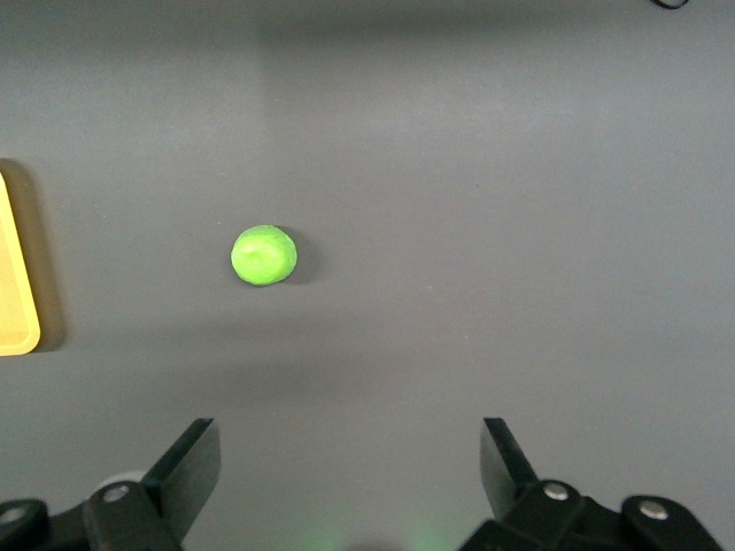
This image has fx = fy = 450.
1. So how far away from us is the spot near (265, 256) in this picture? Answer in mm. A rough figure will do.
525
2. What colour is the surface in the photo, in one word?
Grey
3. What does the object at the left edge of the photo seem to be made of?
Smooth plastic
4. What distance separates point (572, 409) from the spot near (265, 256)? Answer in mm. A rough figure will do.
477
5. camera distance: point (371, 98) less than point (454, 405)? (Y/N)
Y
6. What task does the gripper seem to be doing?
It seems to be getting ready to pick up the round green object.
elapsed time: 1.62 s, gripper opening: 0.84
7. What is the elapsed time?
The elapsed time is 1.62 s.
8. What's the camera depth reading for point (54, 125)? Answer in mm. A rough figure will do.
558
